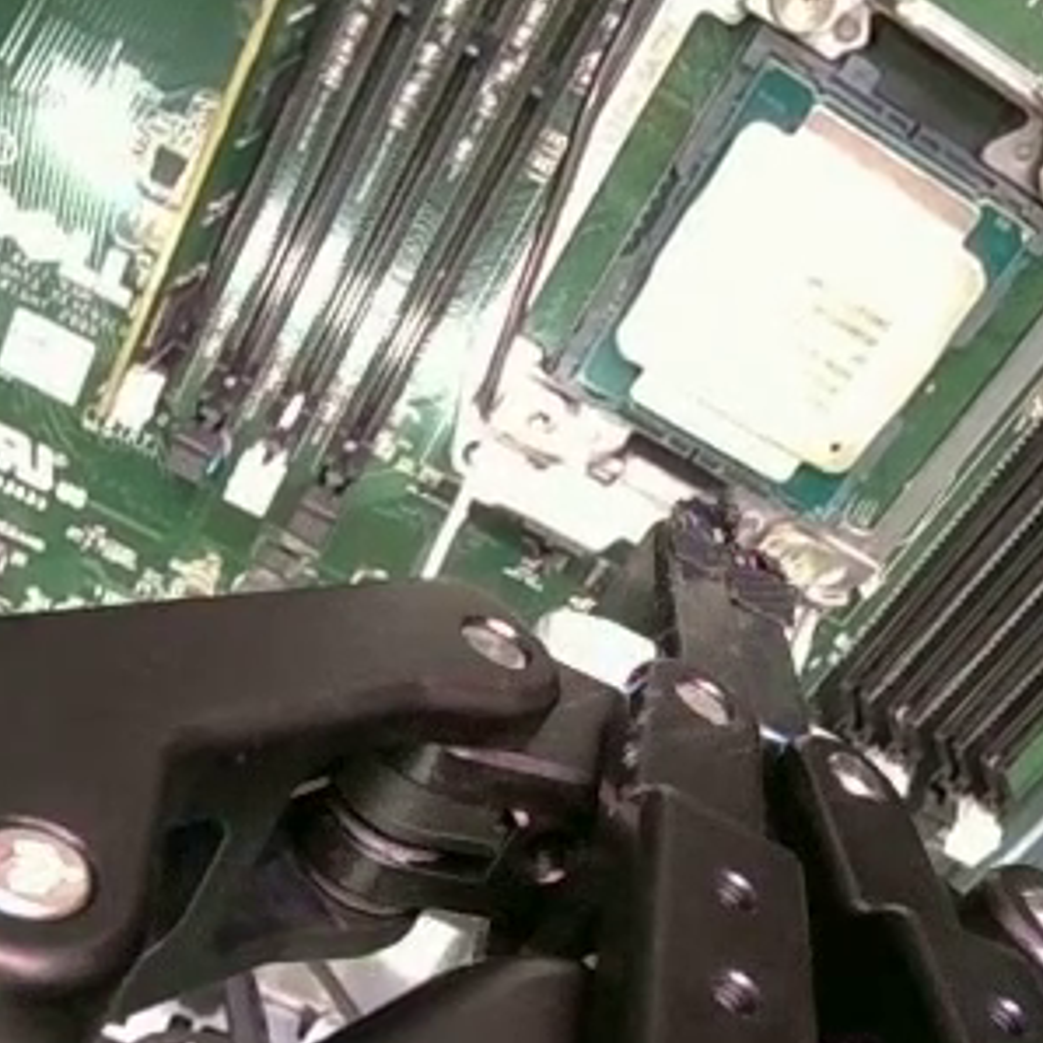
1. In the real world, how wide is the seated cpu at column 827, row 274 in m? A rough figure will do.
0.04 m or so.
